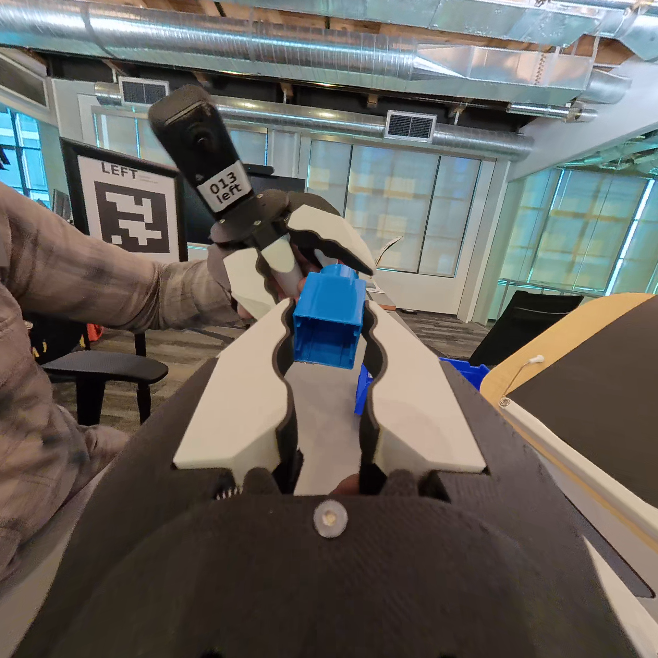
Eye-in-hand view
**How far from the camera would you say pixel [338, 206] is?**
approx. 191.9 inches

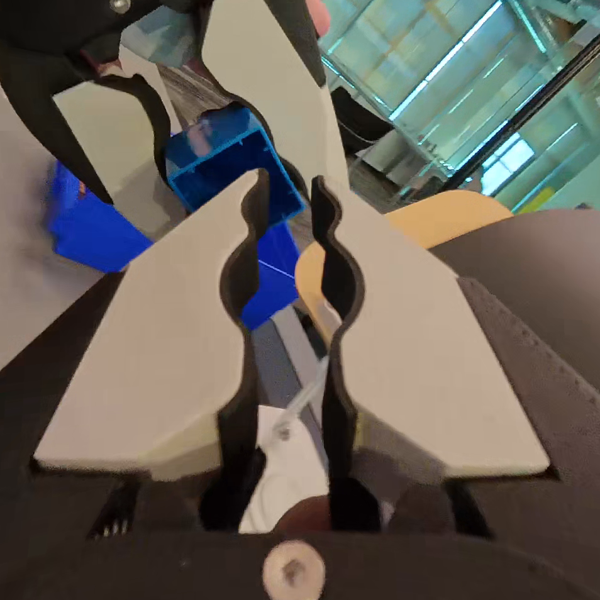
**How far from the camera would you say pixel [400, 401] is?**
approx. 2.9 inches

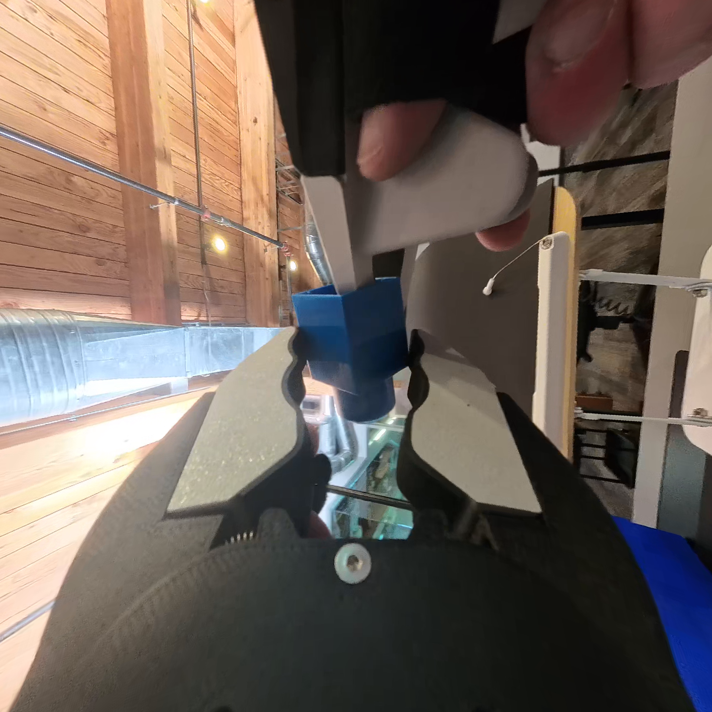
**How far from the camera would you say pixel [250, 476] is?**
approx. 2.6 inches

